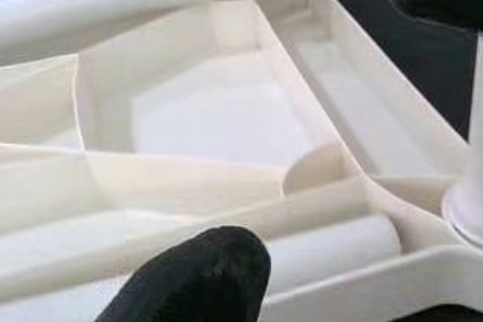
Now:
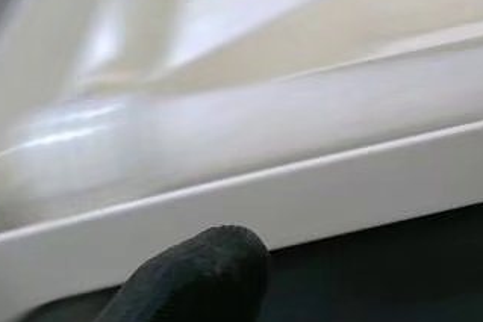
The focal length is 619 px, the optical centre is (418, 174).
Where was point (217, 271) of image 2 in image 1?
on the gripper
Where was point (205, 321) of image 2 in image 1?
on the gripper
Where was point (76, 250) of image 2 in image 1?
out of view
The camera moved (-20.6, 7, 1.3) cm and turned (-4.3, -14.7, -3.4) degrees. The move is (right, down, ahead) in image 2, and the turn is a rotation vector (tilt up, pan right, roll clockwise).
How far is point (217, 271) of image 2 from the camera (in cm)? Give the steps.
In image 1: it moves with the camera, so can't triangulate
Estimated depth: about 8.1 cm
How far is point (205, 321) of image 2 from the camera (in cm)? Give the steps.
In image 1: it moves with the camera, so can't triangulate
Estimated depth: about 7.5 cm
